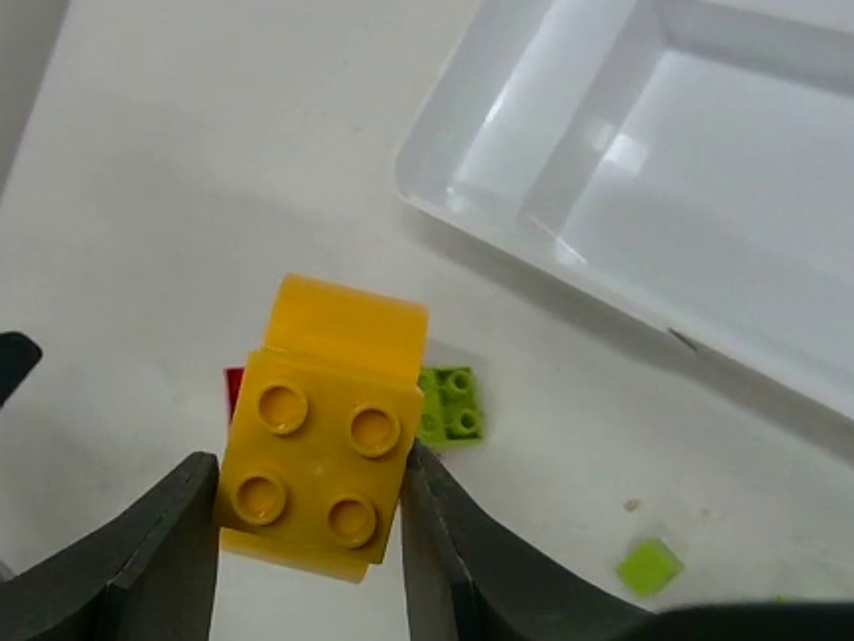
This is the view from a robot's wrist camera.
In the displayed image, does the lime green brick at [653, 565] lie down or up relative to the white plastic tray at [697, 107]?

down

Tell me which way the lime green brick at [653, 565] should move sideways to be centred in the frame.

left

